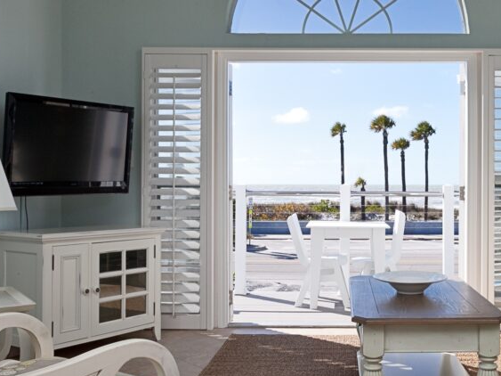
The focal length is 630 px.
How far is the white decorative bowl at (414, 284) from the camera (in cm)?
294.1
